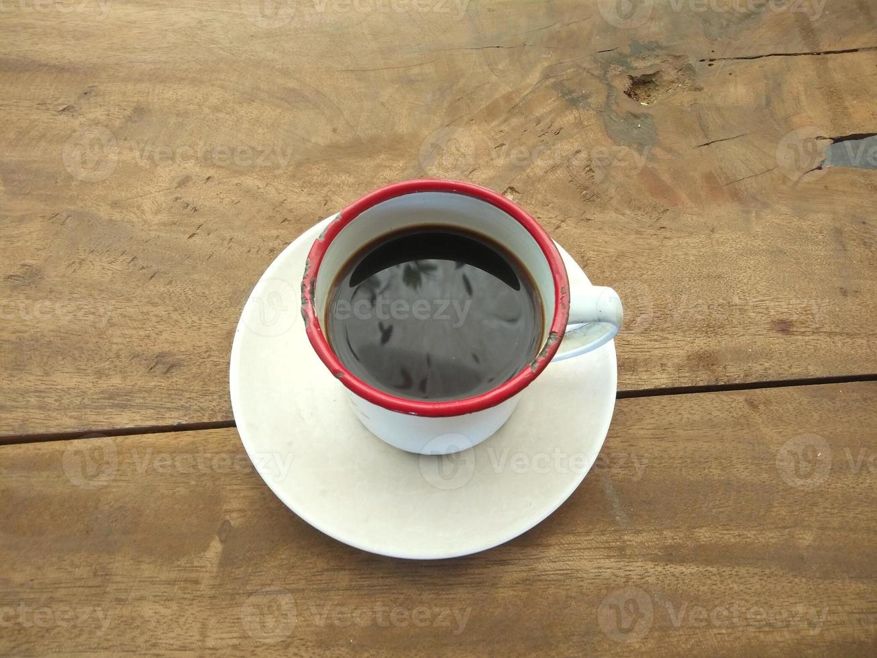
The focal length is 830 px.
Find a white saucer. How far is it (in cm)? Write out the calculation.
Position in the image: (388, 475)
Endpoints: (233, 394), (577, 483)
Apparent size = sqrt((577 - 233)^2 + (483 - 394)^2) = 355 px
Actual size ≈ 12.3 cm
Distance = focal length * actual size / apparent size = 830 * 12.3 / 355 = 28.8 cm
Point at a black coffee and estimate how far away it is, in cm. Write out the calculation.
Position in the image: (434, 314)
Endpoints: (327, 311), (541, 317)
Apparent size = sqrt((541 - 327)^2 + (317 - 311)^2) = 214 px
Actual size ≈ 7.4 cm
Distance = focal length * actual size / apparent size = 830 * 7.4 / 214 = 28.7 cm
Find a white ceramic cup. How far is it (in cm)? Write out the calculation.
Position in the image: (480, 217)
Endpoints: (304, 269), (607, 340)
Apparent size = sqrt((607 - 304)^2 + (340 - 269)^2) = 311 px
Actual size ≈ 9.8 cm
Distance = focal length * actual size / apparent size = 830 * 9.8 / 311 = 26.2 cm
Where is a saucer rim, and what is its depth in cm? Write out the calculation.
Position in the image: (353, 542)
Endpoints: (229, 374), (568, 497)
Apparent size = sqrt((568 - 229)^2 + (497 - 374)^2) = 361 px
Actual size ≈ 12.5 cm
Distance = focal length * actual size / apparent size = 830 * 12.5 / 361 = 28.7 cm
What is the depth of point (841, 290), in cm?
34.1
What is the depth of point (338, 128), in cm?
36.1
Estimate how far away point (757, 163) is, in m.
0.36
